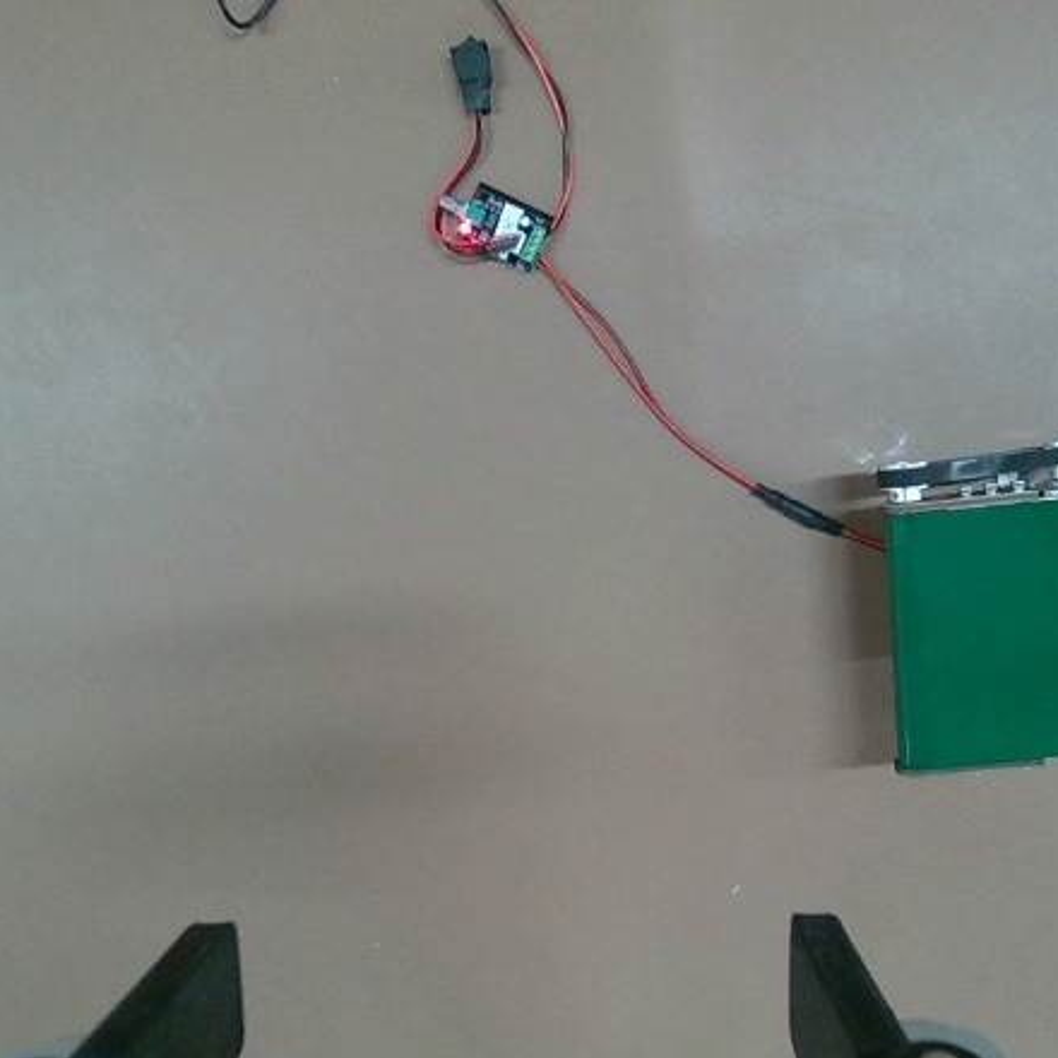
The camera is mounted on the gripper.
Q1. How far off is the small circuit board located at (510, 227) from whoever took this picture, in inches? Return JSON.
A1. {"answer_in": 21.4}

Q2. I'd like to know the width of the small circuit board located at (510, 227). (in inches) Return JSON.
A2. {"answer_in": 1.4}

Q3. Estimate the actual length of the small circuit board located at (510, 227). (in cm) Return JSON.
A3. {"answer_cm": 5.1}

